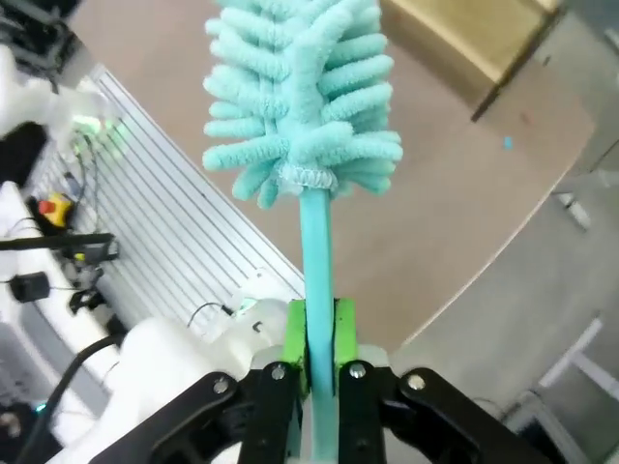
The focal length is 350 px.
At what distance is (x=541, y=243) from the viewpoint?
1285 millimetres

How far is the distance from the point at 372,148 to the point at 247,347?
0.47 m

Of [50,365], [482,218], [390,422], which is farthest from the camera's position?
[50,365]

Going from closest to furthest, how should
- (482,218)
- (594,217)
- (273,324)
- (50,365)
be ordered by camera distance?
(482,218) → (273,324) → (50,365) → (594,217)

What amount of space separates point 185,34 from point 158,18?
108 millimetres

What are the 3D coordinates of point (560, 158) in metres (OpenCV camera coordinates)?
(0.442, -0.139, 0.488)

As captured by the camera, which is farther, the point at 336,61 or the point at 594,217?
the point at 594,217

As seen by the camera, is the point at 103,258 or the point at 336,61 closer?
the point at 336,61

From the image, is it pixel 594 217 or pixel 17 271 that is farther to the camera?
pixel 594 217

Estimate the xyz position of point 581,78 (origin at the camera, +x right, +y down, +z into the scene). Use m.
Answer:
(1.309, -0.759, 1.170)

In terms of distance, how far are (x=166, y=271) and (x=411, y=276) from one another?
1.920 ft

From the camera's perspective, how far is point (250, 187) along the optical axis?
12.0cm

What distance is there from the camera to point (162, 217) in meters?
0.81

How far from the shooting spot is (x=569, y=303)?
125.6cm

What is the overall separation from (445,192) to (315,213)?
1.604 ft

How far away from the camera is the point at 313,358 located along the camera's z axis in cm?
12.1

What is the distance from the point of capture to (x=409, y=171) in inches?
21.70

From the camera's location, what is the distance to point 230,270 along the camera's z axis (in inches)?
30.70

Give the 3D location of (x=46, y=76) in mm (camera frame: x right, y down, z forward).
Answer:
(-1751, -1076, 1683)

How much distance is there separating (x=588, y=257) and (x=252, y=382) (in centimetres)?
172.2

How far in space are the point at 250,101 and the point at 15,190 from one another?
1.18 m

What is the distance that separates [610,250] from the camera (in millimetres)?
1199

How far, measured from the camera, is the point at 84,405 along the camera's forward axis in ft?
2.56
